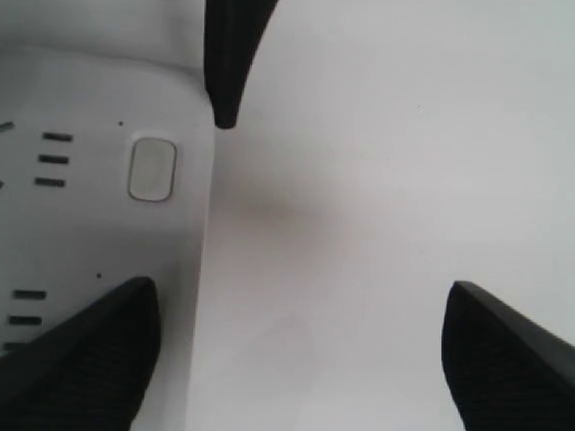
**Question:** distance from camera to the spot at pixel (304, 203)?
**Answer:** 6.6 inches.

**Question:** I want to know how far the spot at pixel (483, 315) is from the camera.
**Answer:** 3.9 inches.

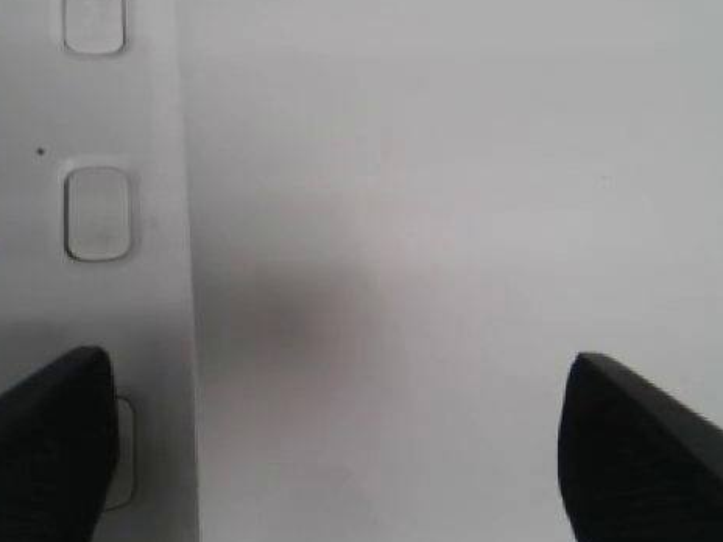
**Question:** distance from camera to the spot at pixel (278, 262)?
**Answer:** 6.7 inches.

**Question:** I want to know how far the spot at pixel (510, 446) is from the camera.
**Answer:** 6.8 inches.

